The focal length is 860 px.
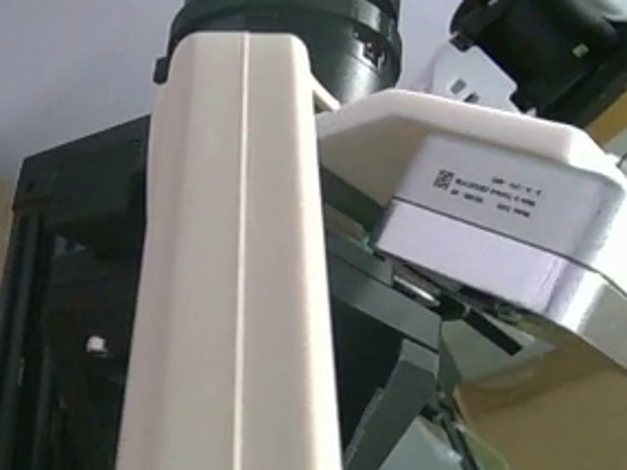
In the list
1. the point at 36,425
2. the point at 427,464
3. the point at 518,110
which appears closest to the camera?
the point at 518,110

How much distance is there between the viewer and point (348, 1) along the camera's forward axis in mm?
211

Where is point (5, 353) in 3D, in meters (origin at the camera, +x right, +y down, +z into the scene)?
(-0.204, 0.078, 0.548)

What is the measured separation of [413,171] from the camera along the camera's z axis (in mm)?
154

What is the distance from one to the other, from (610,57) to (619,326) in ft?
1.103

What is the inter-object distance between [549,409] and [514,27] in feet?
10.789

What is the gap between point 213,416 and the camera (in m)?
0.066

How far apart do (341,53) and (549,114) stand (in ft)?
0.942

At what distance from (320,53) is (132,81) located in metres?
0.569

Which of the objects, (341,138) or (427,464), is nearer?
(341,138)

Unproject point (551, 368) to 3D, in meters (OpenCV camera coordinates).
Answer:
(0.988, 0.561, 3.670)

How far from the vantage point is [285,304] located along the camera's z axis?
73 mm

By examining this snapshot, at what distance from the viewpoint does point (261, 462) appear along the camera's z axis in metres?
0.064

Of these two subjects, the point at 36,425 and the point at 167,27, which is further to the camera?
the point at 167,27

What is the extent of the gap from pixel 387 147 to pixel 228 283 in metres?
0.092

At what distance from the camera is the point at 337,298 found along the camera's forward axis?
183mm

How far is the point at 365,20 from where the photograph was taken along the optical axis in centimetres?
21.4

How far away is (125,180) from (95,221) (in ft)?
0.046

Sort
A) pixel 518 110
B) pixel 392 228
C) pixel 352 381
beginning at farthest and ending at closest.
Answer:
pixel 518 110 → pixel 352 381 → pixel 392 228

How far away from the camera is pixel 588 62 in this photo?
0.450m

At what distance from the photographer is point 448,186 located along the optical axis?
0.150 metres

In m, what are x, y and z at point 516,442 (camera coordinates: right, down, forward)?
(0.812, 0.839, 3.507)

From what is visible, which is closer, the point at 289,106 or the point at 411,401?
the point at 289,106
